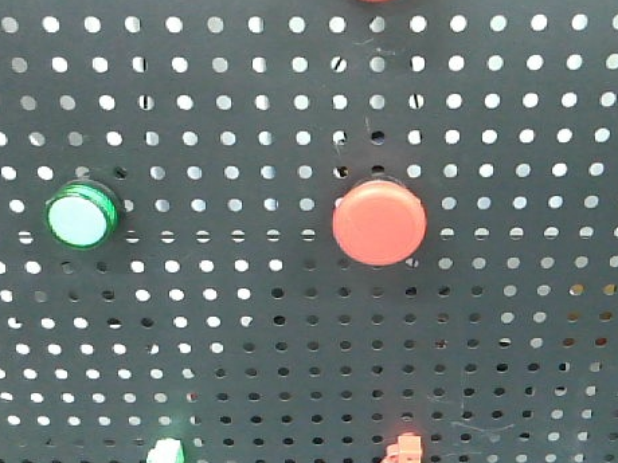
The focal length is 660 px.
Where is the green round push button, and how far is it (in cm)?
(79, 215), 28.1 cm
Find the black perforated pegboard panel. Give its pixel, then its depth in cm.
(238, 236), 29.9 cm
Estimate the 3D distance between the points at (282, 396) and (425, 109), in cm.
16.8
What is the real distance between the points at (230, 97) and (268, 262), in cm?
7.9
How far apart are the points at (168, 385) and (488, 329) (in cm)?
16.5
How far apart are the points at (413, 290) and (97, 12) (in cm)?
18.0
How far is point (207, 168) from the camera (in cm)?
28.4
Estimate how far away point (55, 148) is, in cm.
28.2
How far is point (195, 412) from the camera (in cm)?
34.6
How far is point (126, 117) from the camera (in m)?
0.275
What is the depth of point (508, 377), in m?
0.340
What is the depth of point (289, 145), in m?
0.281
